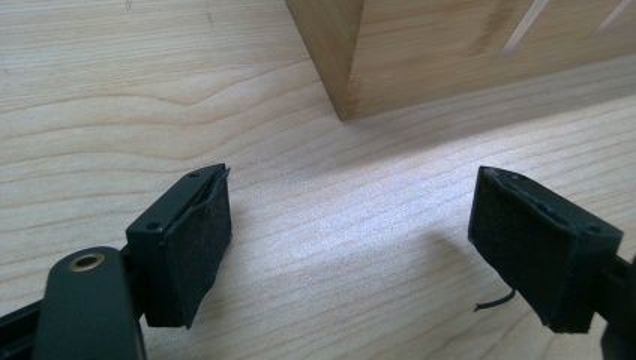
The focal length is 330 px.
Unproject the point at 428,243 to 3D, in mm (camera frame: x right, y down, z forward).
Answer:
(37, 21, 106)

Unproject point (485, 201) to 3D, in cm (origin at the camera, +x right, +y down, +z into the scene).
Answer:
(4.4, 0.6, 8.5)

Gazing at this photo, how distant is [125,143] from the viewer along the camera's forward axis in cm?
11.7

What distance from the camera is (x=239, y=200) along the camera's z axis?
109mm

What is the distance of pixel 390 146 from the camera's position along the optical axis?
0.405 ft

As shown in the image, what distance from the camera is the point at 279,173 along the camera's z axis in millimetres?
115

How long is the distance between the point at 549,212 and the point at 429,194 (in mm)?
49

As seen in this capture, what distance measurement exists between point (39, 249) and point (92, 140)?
1.59 inches

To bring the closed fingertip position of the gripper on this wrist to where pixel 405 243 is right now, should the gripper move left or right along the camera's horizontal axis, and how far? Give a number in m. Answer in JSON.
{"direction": "right", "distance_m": 0.018}

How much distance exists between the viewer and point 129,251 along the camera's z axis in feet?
0.208

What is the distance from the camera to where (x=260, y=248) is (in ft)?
0.334

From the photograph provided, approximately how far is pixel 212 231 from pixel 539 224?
0.238 ft

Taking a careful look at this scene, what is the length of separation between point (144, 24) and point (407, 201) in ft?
0.455

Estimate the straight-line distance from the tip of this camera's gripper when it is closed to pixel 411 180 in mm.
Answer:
25

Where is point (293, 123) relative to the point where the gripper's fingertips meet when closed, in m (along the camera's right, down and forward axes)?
(-0.020, -0.028, 0.013)

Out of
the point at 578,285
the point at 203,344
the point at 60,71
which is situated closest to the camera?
the point at 578,285

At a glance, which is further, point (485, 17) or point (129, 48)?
point (129, 48)

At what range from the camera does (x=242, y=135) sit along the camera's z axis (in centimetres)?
12.2

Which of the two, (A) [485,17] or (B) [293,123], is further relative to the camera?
(B) [293,123]

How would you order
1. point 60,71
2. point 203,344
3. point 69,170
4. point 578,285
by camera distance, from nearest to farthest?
point 578,285 < point 203,344 < point 69,170 < point 60,71

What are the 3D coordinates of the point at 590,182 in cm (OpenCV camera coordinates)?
(10.4, 0.1, 12.2)

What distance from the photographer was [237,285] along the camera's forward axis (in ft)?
0.316

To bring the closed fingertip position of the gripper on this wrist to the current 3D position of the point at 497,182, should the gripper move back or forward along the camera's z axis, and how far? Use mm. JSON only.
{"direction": "back", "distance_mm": 32}

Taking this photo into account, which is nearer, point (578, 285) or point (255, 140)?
point (578, 285)

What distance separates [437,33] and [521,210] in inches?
2.39

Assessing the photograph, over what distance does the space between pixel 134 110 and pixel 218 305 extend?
0.081 meters

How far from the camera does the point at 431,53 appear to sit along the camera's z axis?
0.356 feet
